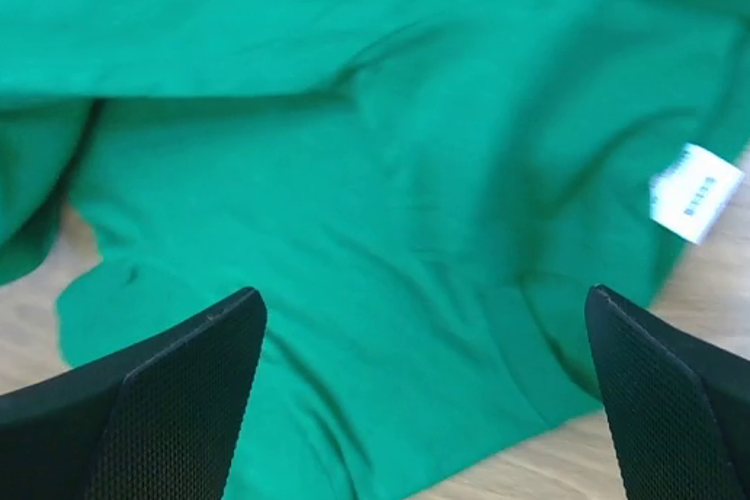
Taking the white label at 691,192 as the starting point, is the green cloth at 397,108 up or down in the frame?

up

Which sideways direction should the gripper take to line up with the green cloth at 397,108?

left

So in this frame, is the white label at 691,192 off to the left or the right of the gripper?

right

